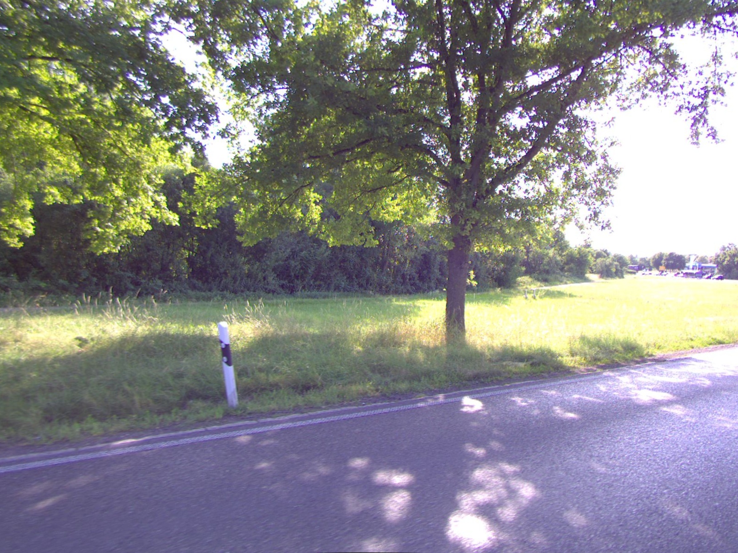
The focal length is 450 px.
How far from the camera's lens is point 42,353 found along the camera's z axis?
7968 mm

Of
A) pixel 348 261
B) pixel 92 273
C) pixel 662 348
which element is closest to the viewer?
pixel 662 348

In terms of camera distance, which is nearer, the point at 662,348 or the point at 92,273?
the point at 662,348

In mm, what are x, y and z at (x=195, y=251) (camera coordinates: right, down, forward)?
(-10988, -1523, 28860)

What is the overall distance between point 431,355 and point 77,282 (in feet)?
71.2

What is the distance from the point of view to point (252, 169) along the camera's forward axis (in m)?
11.0

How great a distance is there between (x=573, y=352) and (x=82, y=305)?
1846 centimetres

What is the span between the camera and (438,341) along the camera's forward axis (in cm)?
1037

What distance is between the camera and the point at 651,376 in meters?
7.29

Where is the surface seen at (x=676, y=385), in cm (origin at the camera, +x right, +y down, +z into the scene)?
(453, 155, 667)

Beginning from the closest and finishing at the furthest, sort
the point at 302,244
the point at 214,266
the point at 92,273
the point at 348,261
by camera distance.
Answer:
the point at 92,273
the point at 214,266
the point at 302,244
the point at 348,261

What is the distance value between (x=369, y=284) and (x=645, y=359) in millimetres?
29245

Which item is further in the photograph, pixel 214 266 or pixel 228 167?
pixel 214 266

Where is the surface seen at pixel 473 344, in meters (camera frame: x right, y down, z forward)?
(2.25, 1.41, 9.77)

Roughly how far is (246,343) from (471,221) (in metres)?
6.79

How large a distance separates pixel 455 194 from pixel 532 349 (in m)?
4.51

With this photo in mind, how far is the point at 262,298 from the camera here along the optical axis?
24697 millimetres

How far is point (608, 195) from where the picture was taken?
1409 centimetres

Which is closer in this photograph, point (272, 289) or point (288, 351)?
point (288, 351)

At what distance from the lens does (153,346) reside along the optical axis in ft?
26.8

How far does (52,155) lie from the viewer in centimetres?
1583

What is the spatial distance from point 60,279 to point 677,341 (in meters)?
25.0

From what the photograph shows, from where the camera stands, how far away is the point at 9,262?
77.5 feet
